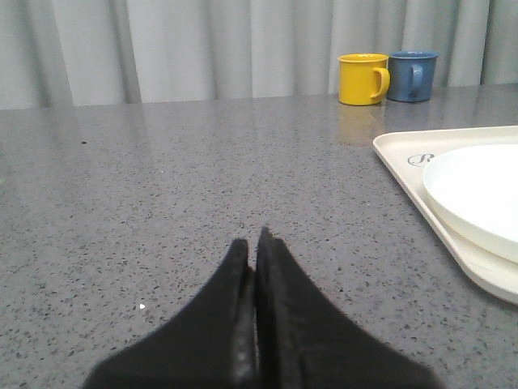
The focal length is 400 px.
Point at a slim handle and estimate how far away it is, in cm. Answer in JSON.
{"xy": [416, 68], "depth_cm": 57.7}
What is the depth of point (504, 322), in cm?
19.9
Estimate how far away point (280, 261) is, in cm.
10.0
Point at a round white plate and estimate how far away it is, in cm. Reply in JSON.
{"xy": [470, 182], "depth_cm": 33.8}
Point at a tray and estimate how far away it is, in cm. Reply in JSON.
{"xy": [405, 151], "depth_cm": 41.6}
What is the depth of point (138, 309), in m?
0.22
